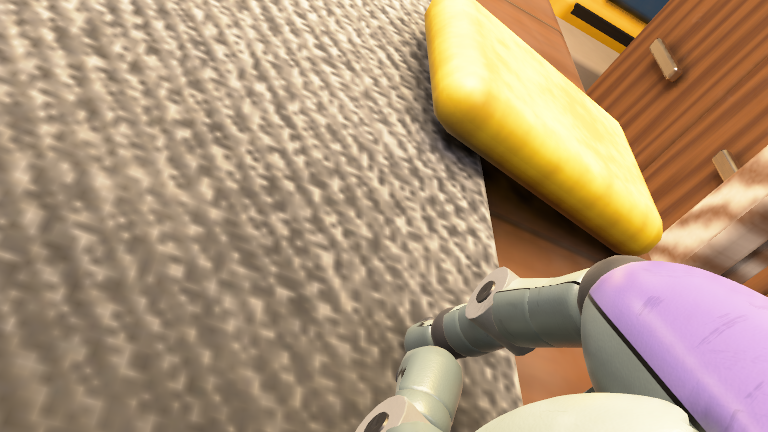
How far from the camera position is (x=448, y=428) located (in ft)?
0.494

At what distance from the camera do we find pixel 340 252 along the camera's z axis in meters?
0.216

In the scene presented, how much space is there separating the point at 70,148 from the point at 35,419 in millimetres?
78

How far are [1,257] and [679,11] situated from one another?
1997 mm

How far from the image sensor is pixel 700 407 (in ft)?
0.262

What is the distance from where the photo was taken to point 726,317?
9.0 cm

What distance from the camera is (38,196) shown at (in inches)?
6.77

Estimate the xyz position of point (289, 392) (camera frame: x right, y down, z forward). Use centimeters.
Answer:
(-2.3, 4.4, 17.3)

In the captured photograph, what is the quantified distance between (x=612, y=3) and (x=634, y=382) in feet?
8.869

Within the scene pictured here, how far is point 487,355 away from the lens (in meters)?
0.221

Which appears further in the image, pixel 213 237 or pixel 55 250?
pixel 213 237

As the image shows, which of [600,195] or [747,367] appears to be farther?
[600,195]

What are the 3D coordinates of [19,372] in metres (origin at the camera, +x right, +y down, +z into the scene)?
(-0.074, 0.032, 0.142)

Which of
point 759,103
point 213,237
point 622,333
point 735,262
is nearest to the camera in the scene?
point 622,333

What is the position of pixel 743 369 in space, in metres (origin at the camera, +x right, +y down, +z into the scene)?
(0.041, 0.017, 0.080)

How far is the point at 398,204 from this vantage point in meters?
0.249

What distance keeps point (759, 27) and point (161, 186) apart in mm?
1716

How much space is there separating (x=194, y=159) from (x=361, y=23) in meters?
0.147

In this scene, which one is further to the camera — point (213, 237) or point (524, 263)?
point (524, 263)

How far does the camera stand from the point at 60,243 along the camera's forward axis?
0.167 m

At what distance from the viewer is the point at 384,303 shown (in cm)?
21.2

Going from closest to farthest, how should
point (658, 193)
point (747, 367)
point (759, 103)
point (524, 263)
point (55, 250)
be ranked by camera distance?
point (747, 367)
point (55, 250)
point (524, 263)
point (759, 103)
point (658, 193)
